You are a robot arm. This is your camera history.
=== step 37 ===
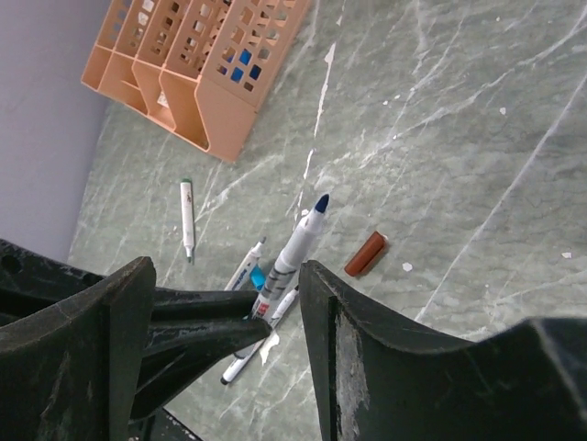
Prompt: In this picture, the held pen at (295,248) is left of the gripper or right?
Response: right

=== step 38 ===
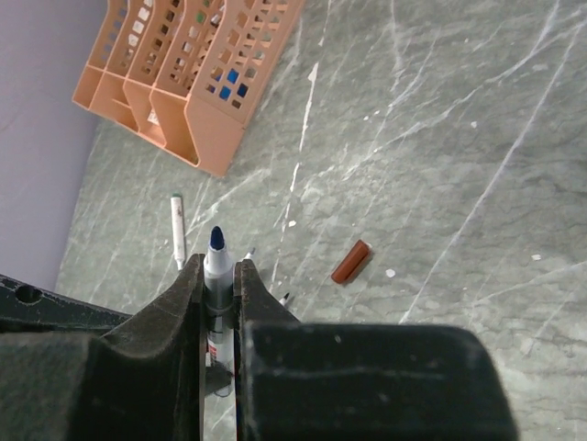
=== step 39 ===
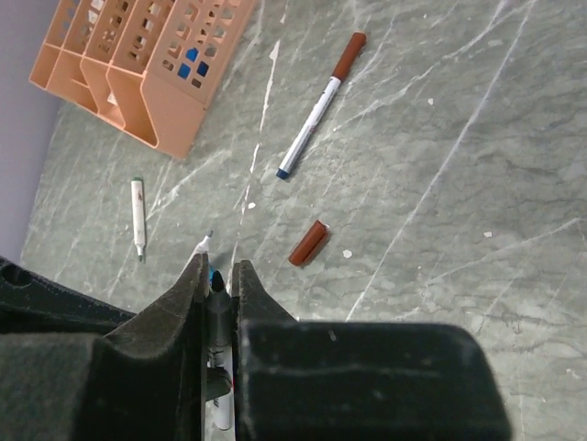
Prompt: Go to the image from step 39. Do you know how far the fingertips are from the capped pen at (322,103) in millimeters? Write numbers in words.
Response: two hundred forty-eight millimetres

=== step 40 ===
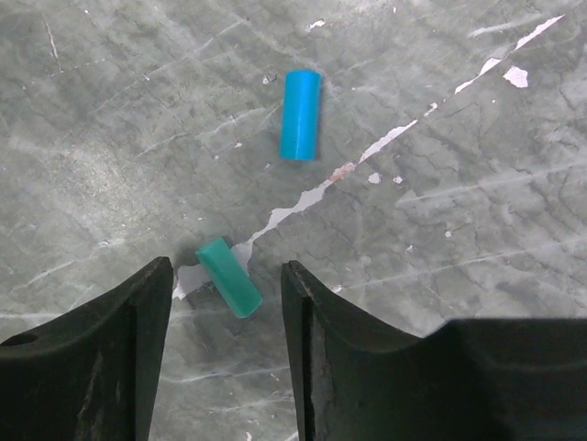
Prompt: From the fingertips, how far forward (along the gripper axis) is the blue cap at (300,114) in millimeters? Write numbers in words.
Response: thirty-four millimetres

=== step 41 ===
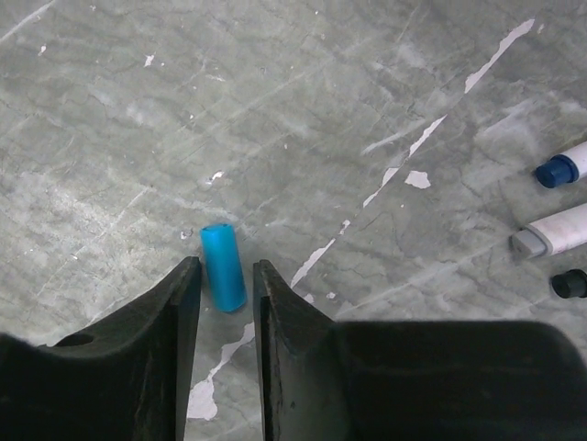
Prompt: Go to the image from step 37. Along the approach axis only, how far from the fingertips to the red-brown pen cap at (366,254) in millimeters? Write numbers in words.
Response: one hundred five millimetres

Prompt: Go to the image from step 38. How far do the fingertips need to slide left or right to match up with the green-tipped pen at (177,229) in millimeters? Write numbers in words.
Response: left by seventy-eight millimetres

